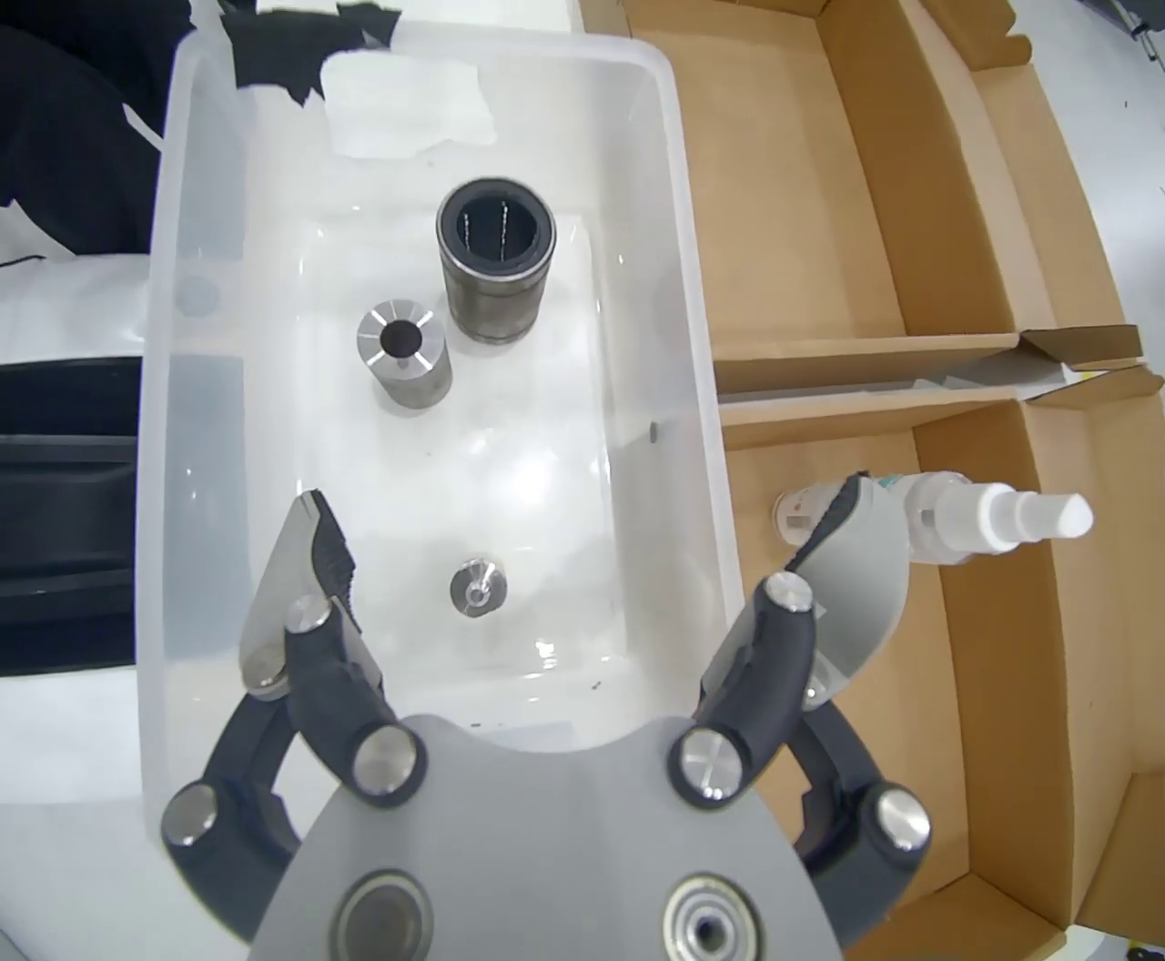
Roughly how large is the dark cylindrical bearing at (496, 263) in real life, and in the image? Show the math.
Physical span ≈ 7.8 cm
Edge pixels: (496, 178), (496, 342)
Apparent span = 342 - 178 = 164 px
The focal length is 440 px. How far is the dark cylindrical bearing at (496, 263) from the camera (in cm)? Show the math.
Depth = focal length * physical span / apparent span = 440 * 7.8 / 164 = 20.9 cm
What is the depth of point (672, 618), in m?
0.20
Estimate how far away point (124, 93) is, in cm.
41.8
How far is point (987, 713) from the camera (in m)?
0.25
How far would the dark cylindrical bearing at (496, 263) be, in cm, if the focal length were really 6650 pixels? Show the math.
Depth = focal length * physical span / apparent span = 6650 * 7.8 / 164 = 316.3 cm
